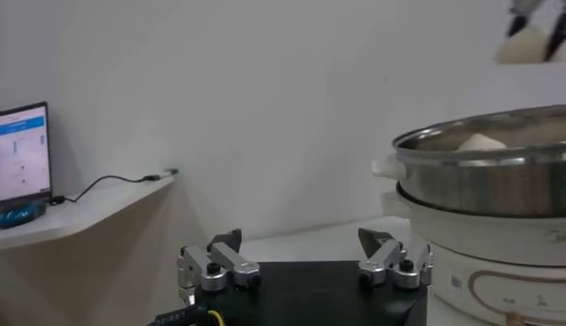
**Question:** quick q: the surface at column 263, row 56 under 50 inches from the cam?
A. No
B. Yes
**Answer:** B

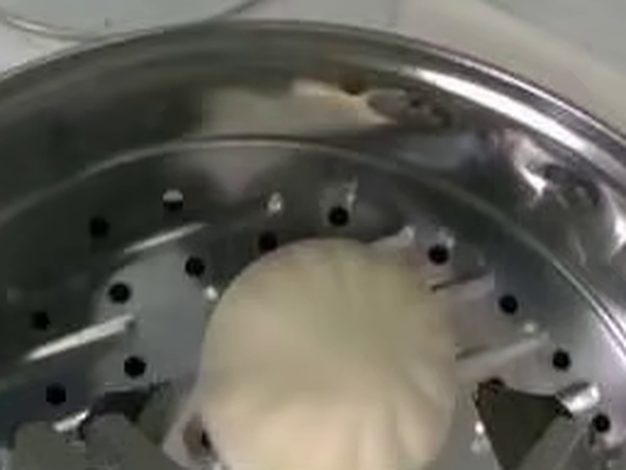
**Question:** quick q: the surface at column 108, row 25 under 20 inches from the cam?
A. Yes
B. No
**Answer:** A

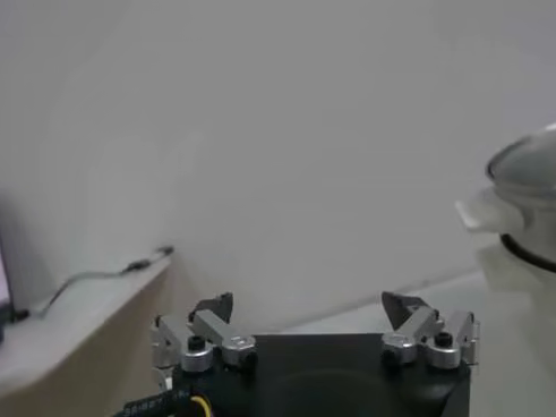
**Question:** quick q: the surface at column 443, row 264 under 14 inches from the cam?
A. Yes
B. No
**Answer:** B

